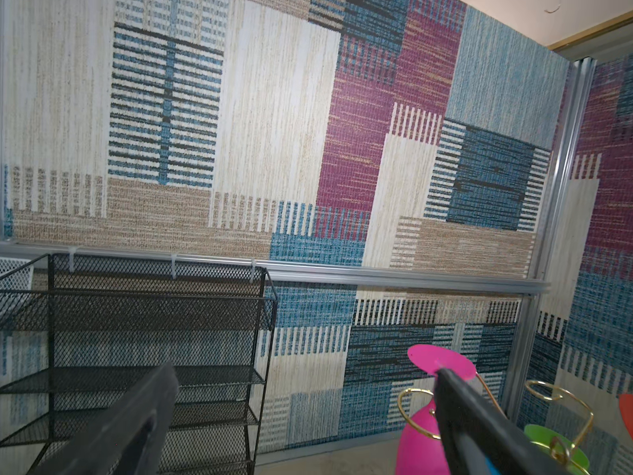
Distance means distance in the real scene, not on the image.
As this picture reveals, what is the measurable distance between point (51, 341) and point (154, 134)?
34.7cm

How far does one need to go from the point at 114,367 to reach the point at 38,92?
41.5 cm

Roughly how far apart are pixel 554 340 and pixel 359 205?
2.223ft

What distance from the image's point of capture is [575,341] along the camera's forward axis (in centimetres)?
73.6

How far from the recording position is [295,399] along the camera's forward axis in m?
0.614

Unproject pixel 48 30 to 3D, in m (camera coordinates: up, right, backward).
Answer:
(0.279, -0.385, -0.358)

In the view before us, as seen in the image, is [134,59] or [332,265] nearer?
[134,59]

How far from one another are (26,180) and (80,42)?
8.21 inches

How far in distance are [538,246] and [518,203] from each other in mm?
147

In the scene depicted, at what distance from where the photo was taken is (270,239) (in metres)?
0.529

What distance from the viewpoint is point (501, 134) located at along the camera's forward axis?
68.6 cm

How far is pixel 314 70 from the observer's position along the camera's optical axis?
1.604 feet

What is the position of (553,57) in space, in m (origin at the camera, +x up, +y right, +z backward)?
(0.432, 0.607, -0.710)

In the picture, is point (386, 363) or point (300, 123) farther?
point (386, 363)

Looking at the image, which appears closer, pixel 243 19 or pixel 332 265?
pixel 243 19

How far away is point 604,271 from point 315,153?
75.6 centimetres

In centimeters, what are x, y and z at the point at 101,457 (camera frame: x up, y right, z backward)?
(-4.8, -5.1, -6.2)

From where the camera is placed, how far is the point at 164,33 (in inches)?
15.87

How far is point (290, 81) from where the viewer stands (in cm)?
47.9

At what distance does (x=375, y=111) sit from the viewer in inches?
21.58

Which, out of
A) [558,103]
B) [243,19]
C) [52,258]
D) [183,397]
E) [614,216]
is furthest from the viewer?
[558,103]

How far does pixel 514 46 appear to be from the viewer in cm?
64.9

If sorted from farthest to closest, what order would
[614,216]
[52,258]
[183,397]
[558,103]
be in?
[558,103] > [614,216] > [183,397] > [52,258]
